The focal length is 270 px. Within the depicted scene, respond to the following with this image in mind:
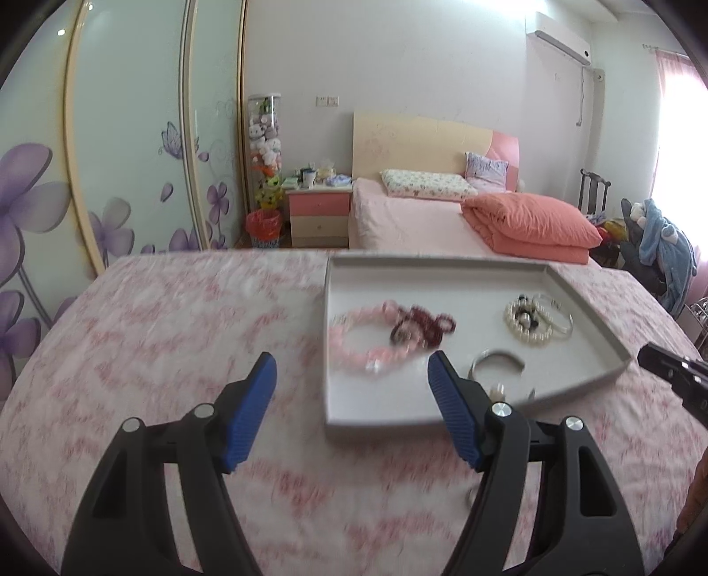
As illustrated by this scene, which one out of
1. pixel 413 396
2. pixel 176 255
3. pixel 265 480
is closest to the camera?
pixel 265 480

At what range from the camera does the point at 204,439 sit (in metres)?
0.060

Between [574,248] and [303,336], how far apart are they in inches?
56.82

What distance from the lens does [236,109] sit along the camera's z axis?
1615mm

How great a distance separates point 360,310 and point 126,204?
3.435ft

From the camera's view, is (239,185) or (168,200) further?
(239,185)

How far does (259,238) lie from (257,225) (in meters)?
0.095

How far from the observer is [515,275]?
1.109 feet

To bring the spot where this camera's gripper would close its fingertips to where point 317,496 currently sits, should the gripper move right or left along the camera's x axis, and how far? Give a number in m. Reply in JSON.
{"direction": "left", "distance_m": 0.022}

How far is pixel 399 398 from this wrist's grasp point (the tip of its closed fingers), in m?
0.093

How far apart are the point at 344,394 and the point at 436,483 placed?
98mm

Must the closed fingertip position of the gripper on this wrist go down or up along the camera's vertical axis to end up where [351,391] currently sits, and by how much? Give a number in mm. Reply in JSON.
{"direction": "down", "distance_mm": 45}

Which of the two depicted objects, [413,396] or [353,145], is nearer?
[413,396]

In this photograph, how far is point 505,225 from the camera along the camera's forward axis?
103.4 centimetres

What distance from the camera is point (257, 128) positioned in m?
1.626

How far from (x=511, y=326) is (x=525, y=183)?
2.656 metres

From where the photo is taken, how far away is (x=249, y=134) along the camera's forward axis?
5.536 ft

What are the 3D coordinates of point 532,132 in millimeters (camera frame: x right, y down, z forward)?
(1707, -1489, 1840)

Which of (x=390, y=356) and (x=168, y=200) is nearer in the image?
(x=390, y=356)

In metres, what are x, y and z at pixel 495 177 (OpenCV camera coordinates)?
(1.179, -0.924, 1.892)

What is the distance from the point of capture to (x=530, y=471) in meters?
0.134

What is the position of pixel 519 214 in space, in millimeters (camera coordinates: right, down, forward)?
(756, -340, 1033)

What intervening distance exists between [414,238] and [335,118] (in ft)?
4.366

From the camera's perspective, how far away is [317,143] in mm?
1924

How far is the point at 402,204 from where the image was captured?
157.8cm

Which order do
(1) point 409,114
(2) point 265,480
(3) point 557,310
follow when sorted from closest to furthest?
(2) point 265,480 < (3) point 557,310 < (1) point 409,114

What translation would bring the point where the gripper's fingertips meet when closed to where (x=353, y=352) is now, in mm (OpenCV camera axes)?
(1, 19, 96)
